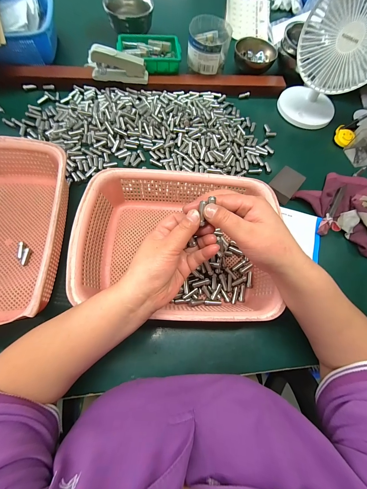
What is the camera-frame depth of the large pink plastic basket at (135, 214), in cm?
32.9
